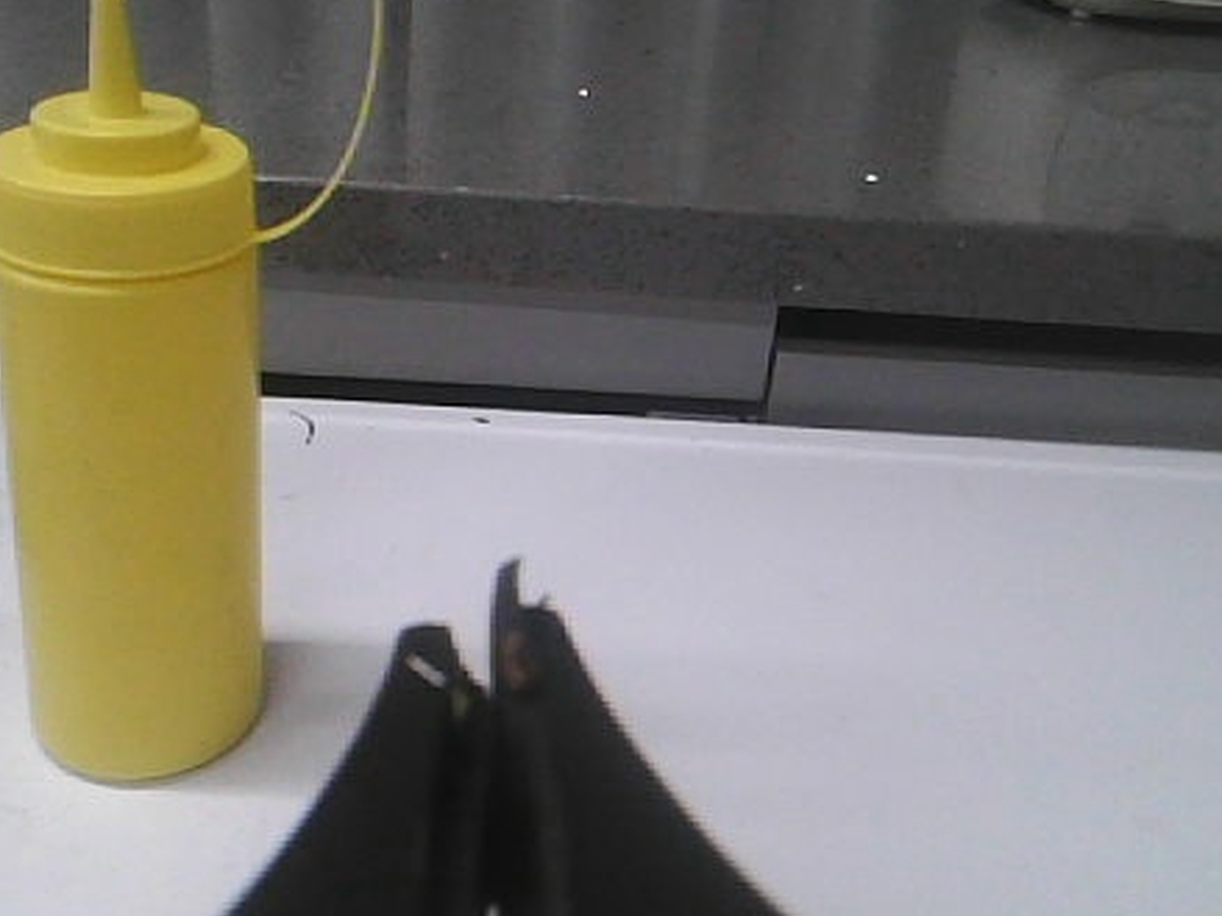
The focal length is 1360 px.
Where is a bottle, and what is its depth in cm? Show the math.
Pixel: (118, 199)
Edge pixels: (1, 385), (257, 373)
Apparent size = sqrt((257 - 1)**2 + (385 - 373)**2) = 256 px
True size ~ 5.9 cm
Distance = focal length * true size / apparent size = 1360 * 5.9 / 256 = 31.3 cm
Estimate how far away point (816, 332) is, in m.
0.543
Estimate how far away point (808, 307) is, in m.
0.538
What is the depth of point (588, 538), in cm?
47.2
